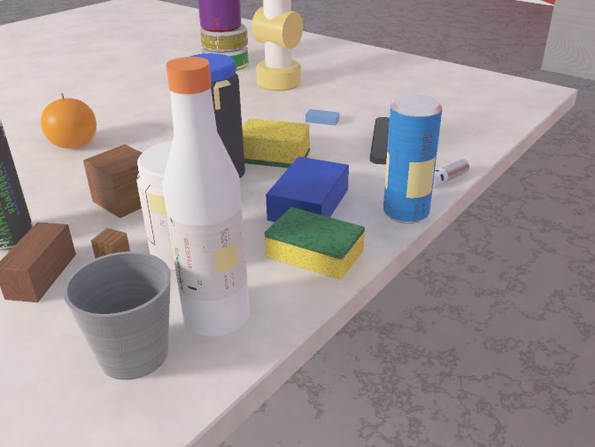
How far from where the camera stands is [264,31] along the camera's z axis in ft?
3.229

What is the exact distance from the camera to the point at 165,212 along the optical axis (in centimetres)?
56.4

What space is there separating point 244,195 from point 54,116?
28.5 centimetres

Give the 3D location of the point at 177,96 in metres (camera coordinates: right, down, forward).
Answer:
(-0.084, -0.089, 0.429)

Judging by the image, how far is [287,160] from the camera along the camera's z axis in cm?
78.3

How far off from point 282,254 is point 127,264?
0.164 meters

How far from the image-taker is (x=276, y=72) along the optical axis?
100.5 centimetres

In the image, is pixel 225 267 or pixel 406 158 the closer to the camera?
pixel 225 267

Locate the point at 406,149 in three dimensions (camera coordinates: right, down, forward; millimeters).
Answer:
(113, -76, 622)

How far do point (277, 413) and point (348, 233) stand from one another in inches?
35.30

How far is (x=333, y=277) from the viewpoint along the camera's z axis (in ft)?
1.940

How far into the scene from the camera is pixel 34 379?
0.491 m

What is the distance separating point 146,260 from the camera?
500mm

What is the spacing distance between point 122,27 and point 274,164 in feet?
2.514

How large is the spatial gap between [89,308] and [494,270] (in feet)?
5.035

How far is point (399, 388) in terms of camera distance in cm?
144.2

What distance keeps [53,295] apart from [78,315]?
6.00 inches

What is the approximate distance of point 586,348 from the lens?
1537 millimetres

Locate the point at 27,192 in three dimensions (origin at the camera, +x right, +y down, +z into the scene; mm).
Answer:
(-328, -38, 746)
